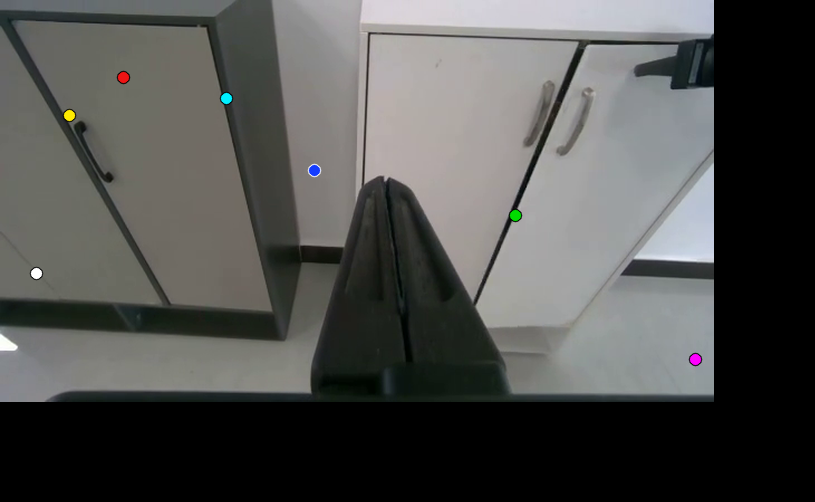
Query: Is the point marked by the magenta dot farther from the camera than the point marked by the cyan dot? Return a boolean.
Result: true
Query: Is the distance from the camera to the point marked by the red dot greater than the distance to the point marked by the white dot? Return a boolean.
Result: false
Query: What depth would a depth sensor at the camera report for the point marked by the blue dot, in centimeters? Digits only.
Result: 90.1
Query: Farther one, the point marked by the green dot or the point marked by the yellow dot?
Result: point marked by the green dot
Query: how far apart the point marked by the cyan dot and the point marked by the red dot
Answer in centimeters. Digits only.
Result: 13.1
